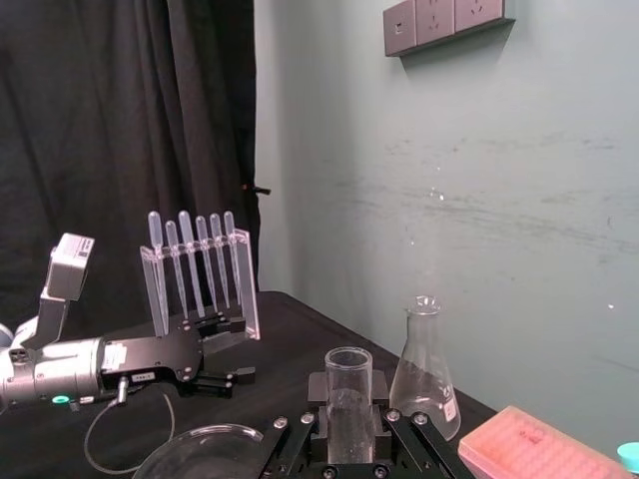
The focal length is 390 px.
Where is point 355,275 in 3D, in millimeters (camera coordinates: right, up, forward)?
(90, -84, 1101)

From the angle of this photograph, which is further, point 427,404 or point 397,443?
point 427,404

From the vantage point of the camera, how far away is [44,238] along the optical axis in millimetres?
1062

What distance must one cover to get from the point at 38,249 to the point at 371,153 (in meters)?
0.932

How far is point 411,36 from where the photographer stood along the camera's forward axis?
739 mm

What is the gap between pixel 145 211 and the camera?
43.55 inches

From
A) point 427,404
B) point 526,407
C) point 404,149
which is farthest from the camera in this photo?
point 404,149

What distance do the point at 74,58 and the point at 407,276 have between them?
1.015 m

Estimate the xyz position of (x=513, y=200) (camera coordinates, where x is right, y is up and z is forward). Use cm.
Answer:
(32.7, 7.9, 67.4)

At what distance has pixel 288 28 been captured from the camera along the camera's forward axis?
1.130 m

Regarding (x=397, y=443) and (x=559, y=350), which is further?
(x=559, y=350)

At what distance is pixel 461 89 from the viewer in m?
0.715

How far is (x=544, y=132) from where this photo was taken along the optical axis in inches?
24.04

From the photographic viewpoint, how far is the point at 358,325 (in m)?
1.135

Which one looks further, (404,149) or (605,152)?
(404,149)

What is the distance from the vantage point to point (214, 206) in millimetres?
933

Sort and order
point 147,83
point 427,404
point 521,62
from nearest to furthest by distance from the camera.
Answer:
1. point 427,404
2. point 521,62
3. point 147,83

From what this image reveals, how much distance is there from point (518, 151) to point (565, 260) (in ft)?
0.637

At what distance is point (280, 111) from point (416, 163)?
1.977ft

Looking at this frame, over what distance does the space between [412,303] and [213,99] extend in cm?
72.2

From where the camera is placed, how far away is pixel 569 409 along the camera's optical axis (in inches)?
26.11

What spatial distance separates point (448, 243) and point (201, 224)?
1.615 feet

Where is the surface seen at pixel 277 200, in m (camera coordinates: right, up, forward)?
(-0.165, 0.162, 1.396)
